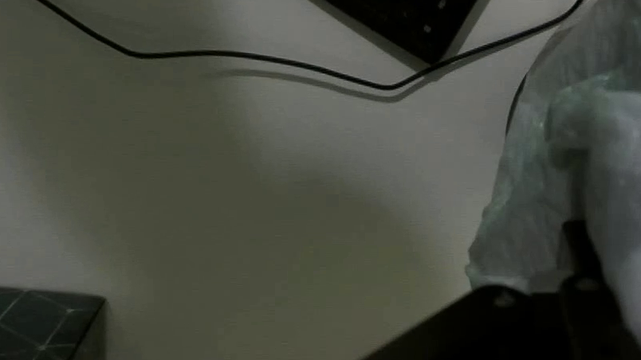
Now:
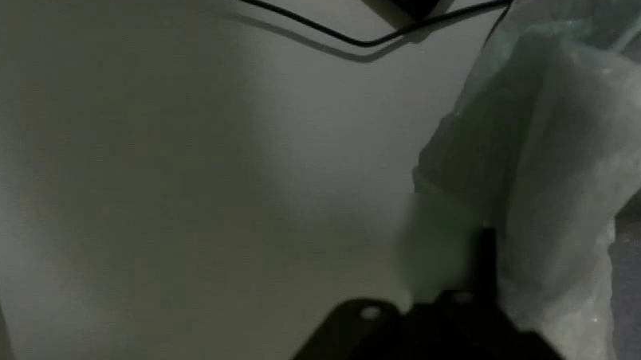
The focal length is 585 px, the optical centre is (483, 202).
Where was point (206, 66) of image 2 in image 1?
[256, 121]
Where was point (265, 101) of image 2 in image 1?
[309, 144]
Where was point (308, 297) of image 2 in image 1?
[363, 304]
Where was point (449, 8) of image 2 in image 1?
[461, 48]
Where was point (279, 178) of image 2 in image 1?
[327, 207]
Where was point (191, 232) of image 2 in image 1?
[259, 257]
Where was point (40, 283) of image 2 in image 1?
[145, 305]
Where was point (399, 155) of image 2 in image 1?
[430, 179]
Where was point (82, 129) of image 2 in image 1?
[164, 181]
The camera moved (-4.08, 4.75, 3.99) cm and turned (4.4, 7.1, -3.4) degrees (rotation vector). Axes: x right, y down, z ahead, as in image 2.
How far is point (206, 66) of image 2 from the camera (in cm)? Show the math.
Match in image 1: (256, 121)
Lens distortion: small
Corrected for the turn = (256, 121) rotated by (-4.4, -7.1, 3.4) degrees = (175, 147)
Disparity in y = 147 - 66 = 81 px
Pixels from centre = 147 - 202 = -55 px
Depth = (focal length × move down - pixels from centre × move ahead) / disparity = (585 × 4.75 - (-55) × 3.99) / 81 = (2778.75 - (-219.45)) / 81 = 2998.2 / 81 = 37.0 cm
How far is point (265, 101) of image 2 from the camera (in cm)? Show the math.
Match in image 1: (309, 144)
Lens distortion: small
Corrected for the turn = (309, 144) rotated by (-4.4, -7.1, 3.4) degrees = (230, 175)
Disparity in y = 175 - 101 = 74 px
Pixels from centre = 175 - 202 = -27 px
Depth = (focal length × move down - pixels from centre × move ahead) / disparity = (585 × 4.75 - (-27) × 3.99) / 74 = (2778.75 - (-107.73)) / 74 = 2886.48 / 74 = 39.0 cm
